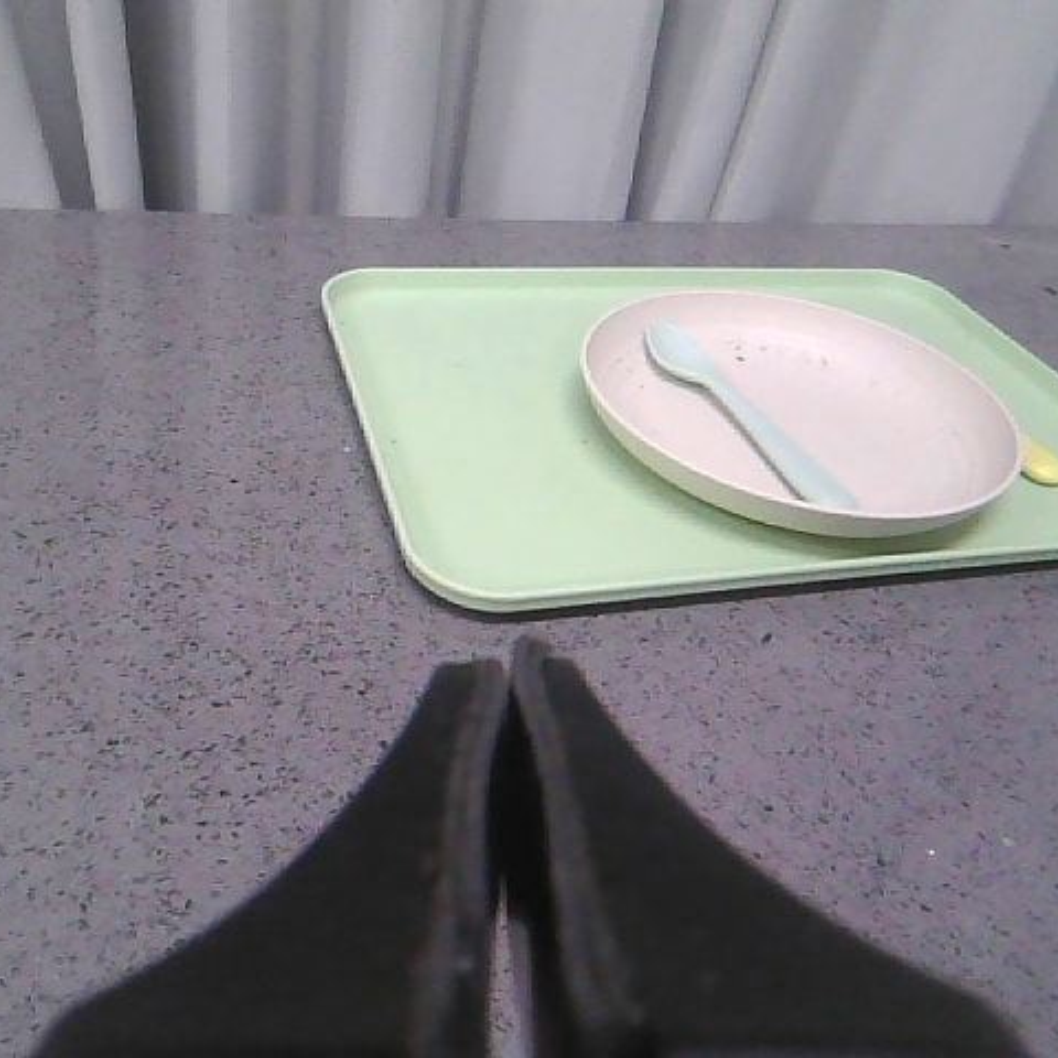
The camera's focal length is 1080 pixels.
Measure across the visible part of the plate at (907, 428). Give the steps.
Physical size ≈ 19.3 cm
Opposite edges: (584, 361), (1018, 469)
Apparent size = √((1018 - 584)² + (469 - 361)²) = 447 px
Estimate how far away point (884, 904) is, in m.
0.31
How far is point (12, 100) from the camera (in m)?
0.58
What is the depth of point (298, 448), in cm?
45.5
